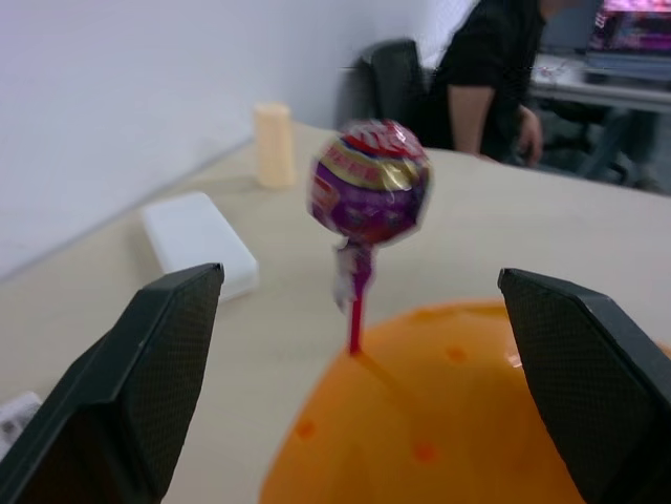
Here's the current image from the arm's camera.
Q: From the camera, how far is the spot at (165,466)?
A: 69 millimetres
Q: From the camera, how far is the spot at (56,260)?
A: 491 millimetres
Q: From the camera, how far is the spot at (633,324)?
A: 69 millimetres
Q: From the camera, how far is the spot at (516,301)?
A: 97 millimetres
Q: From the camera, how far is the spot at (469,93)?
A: 909 millimetres
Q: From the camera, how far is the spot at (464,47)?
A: 892 millimetres
